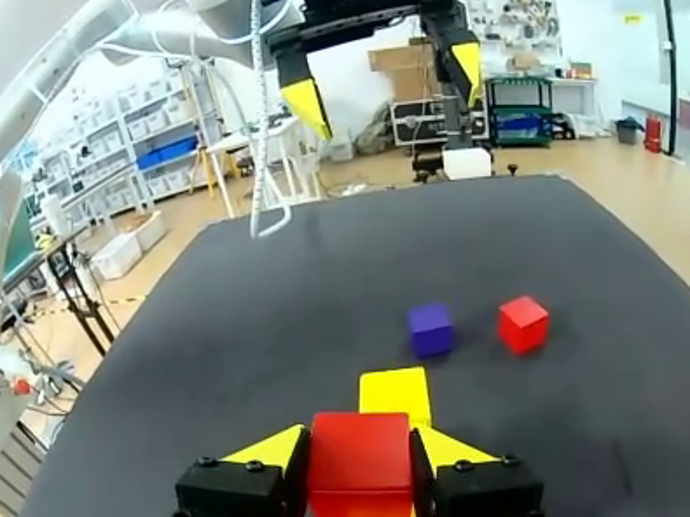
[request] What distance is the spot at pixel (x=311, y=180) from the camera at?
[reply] 316.5 centimeters.
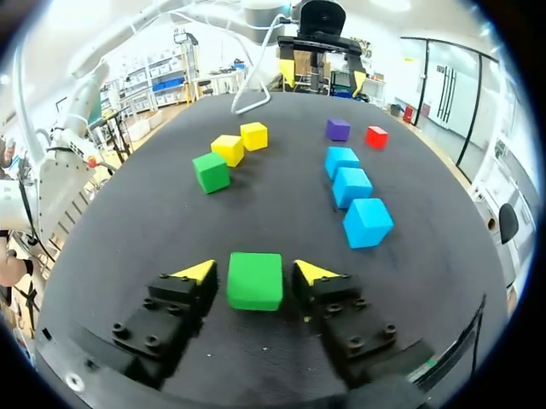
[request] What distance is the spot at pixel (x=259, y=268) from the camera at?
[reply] 9.4 centimeters.
